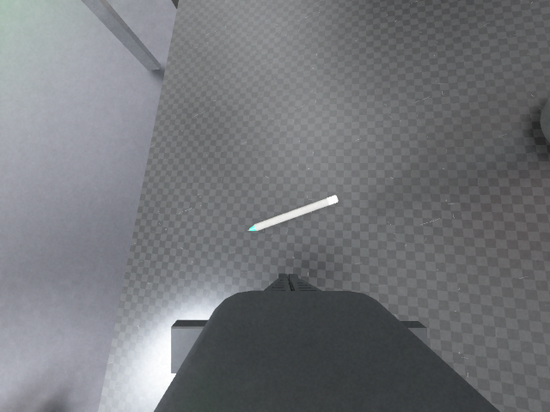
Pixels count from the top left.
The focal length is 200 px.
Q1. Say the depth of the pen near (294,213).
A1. approximately 23.9cm

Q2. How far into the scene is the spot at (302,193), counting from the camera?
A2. approximately 25.0cm

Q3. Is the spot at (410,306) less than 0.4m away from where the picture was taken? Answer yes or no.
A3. yes

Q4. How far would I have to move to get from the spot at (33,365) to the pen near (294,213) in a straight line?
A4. approximately 196.9cm

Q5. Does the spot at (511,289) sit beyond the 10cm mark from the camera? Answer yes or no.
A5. yes

